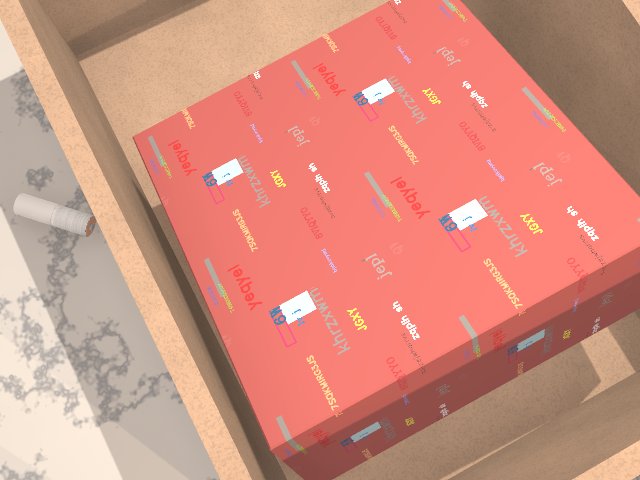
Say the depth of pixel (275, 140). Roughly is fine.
Approx. 39cm
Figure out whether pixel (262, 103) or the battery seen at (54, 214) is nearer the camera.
Pixel (262, 103)
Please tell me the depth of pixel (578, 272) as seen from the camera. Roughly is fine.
Approx. 32cm
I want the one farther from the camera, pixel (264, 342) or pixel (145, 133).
Pixel (145, 133)
